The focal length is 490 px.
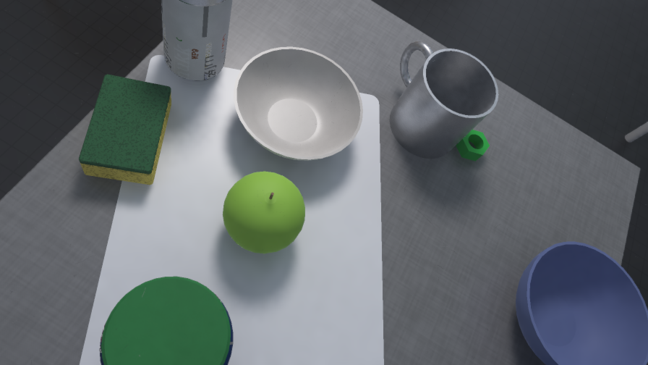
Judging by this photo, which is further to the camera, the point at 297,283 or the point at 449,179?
the point at 449,179

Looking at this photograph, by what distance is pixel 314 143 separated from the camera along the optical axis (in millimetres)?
539

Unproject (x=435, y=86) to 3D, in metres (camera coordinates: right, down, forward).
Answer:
(0.135, -0.116, 0.590)

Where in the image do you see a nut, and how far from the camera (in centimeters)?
(478,143), 59.9 centimeters

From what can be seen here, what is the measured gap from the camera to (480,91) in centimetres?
55.0

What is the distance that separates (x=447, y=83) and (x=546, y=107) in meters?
1.14

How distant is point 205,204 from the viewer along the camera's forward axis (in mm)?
483

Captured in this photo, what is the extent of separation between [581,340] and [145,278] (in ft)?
1.49

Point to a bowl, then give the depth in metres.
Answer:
(581, 308), 0.542 metres

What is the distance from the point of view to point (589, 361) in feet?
1.67

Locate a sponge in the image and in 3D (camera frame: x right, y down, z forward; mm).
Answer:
[126,130], at (-186, -49, 459)

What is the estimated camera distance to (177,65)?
51.4 centimetres

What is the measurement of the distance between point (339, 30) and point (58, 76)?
858 millimetres

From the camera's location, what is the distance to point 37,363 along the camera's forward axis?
15.51 inches

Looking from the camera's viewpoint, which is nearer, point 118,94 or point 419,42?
point 118,94

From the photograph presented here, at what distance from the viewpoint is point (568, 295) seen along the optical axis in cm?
54.5

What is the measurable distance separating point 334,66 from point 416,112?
104 mm

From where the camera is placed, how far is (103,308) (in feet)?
1.38

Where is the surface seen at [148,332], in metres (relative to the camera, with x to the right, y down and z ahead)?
(-0.110, 0.093, 0.304)

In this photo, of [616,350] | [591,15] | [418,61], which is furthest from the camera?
[591,15]
